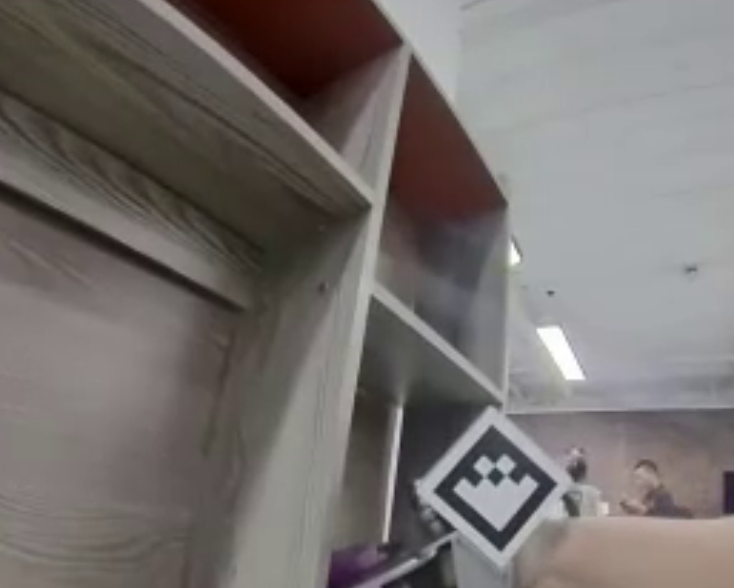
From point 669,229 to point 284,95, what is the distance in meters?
3.301

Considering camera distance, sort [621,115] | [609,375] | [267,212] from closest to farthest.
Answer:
[267,212], [621,115], [609,375]

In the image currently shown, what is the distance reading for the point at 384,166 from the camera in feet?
1.089

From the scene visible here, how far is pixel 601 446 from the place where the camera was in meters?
4.397

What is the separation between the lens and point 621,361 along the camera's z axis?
14.307 ft

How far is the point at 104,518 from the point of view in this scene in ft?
0.719

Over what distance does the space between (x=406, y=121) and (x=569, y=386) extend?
4996 mm

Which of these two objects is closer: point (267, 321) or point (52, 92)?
point (52, 92)

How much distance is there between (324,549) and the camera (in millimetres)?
200

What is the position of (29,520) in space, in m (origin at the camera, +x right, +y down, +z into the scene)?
(-0.199, 0.116, 0.183)

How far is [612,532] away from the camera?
8.58 inches

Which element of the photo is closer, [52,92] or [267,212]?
[52,92]

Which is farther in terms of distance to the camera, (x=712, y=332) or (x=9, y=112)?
(x=712, y=332)

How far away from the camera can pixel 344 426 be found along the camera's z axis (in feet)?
0.783

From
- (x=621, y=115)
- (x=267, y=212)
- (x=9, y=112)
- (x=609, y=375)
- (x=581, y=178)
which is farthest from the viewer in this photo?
(x=609, y=375)

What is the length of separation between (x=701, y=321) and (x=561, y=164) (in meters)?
2.291

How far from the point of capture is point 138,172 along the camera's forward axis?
0.287 m

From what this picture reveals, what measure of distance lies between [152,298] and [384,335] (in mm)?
176

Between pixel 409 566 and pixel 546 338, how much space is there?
4370 millimetres

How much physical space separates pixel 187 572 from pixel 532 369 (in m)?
4.976

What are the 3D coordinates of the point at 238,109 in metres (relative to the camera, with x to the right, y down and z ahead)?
(-0.071, -0.108, 0.248)

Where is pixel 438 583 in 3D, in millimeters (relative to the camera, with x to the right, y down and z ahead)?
(42, 157, 198)

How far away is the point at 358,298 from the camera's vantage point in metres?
0.277
